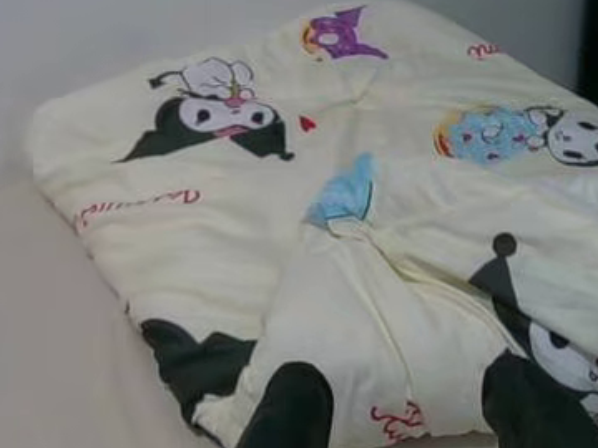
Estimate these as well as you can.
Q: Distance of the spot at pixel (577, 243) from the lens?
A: Approximately 46.2 centimetres.
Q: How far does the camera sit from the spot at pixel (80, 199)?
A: Approximately 78.0 centimetres.
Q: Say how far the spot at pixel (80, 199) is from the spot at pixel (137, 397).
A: Approximately 27.5 centimetres.
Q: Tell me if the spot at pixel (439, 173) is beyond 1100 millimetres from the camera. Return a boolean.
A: False
